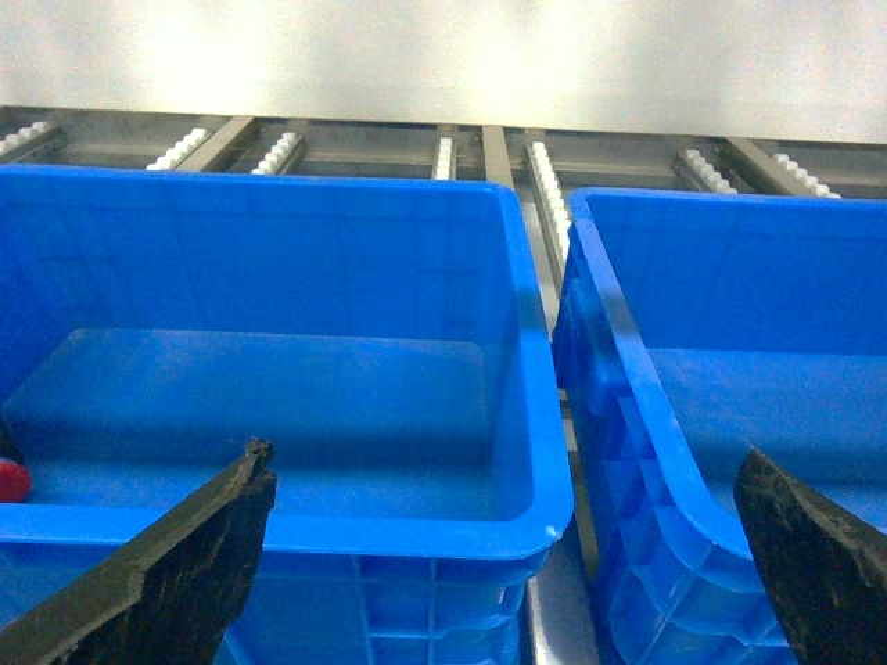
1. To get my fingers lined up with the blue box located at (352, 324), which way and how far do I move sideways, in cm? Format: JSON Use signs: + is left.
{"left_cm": 11.1}
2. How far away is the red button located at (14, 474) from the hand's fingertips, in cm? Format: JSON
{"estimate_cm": 42.6}
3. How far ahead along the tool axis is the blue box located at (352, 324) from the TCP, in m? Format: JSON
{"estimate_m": 0.384}
